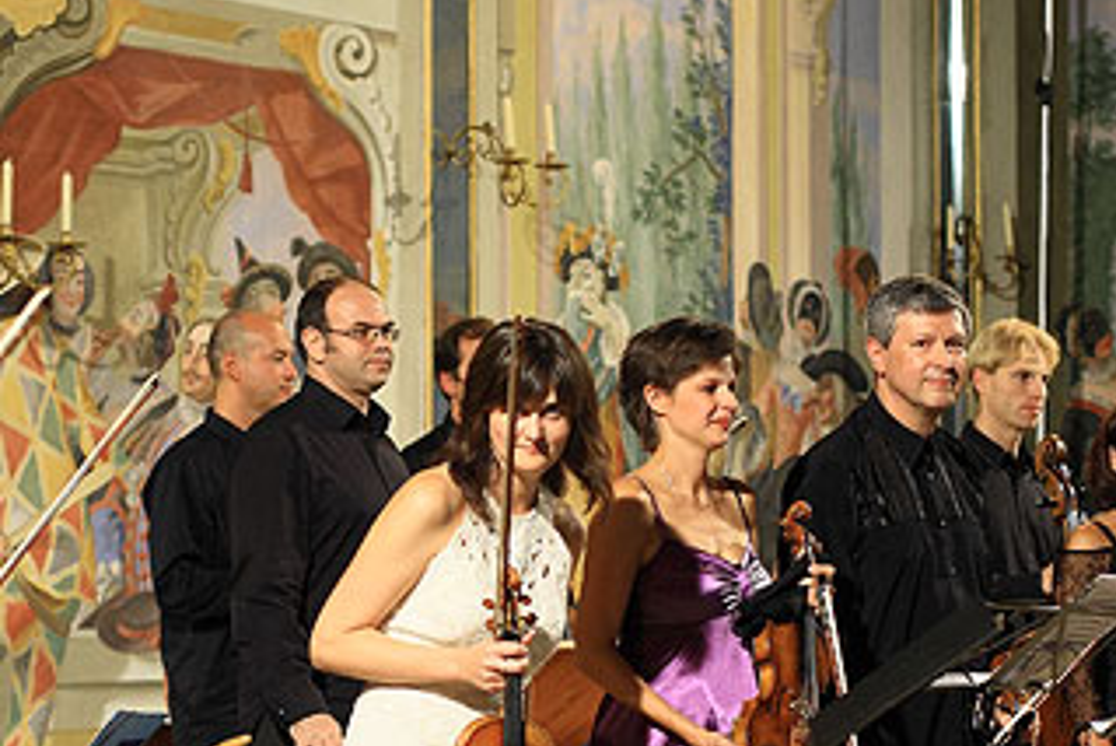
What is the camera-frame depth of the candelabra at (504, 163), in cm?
852.3
